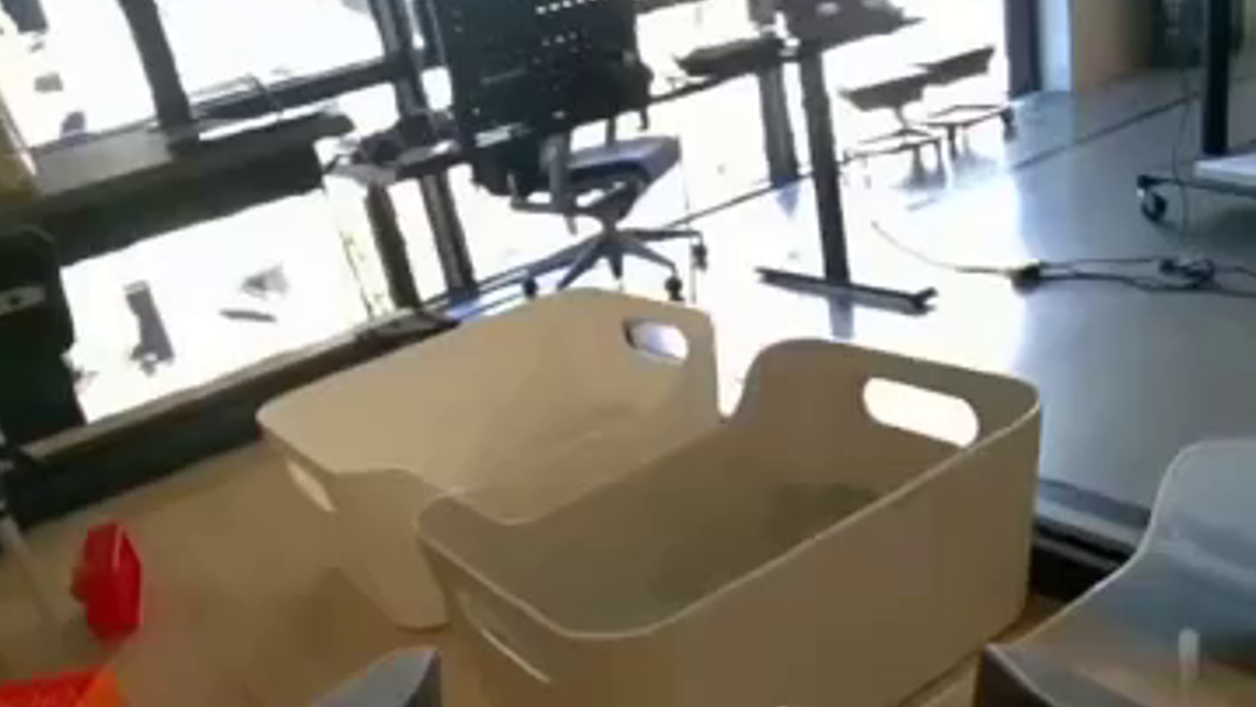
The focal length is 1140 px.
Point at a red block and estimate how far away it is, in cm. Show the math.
Location: (106, 582)
Opposite edges: (108, 523), (108, 638)
Apparent span = 638 - 523 = 115 px
Physical span: about 5.6 cm
Distance from the camera = focal length * physical span / apparent span = 1140 * 5.6 / 115 = 55.5 cm
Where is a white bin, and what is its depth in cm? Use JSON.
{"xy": [540, 397], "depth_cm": 62.6}
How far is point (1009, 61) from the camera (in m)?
4.469
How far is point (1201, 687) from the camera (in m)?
0.350
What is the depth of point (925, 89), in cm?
416.0
